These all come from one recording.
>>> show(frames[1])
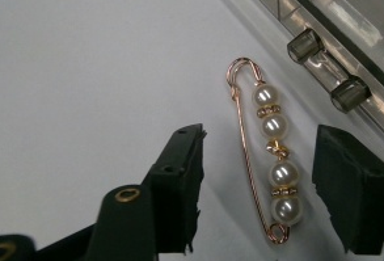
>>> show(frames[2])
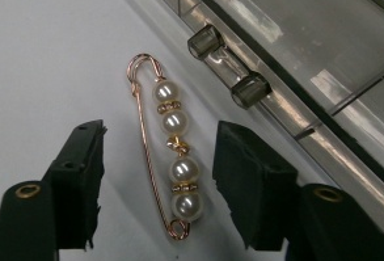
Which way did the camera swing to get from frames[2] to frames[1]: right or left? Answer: left
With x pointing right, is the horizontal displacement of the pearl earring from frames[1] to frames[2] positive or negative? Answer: negative
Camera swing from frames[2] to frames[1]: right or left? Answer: left
